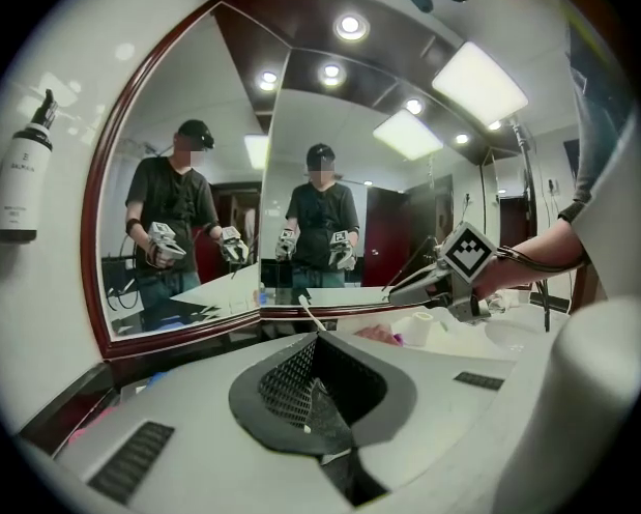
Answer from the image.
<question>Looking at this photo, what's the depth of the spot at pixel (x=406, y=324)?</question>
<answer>48.1 centimeters</answer>
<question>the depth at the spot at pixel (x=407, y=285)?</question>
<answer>27.4 centimeters</answer>
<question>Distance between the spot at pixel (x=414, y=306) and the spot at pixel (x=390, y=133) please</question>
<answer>101.3 centimeters</answer>
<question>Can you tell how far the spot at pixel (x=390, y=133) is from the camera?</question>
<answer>79.1 centimeters</answer>
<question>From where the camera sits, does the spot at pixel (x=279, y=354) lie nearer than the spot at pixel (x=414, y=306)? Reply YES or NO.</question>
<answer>YES</answer>
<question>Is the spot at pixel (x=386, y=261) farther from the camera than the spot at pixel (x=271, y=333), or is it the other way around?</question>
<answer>The spot at pixel (x=386, y=261)</answer>
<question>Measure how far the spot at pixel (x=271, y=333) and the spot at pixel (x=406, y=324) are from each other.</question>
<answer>44.5 centimeters</answer>
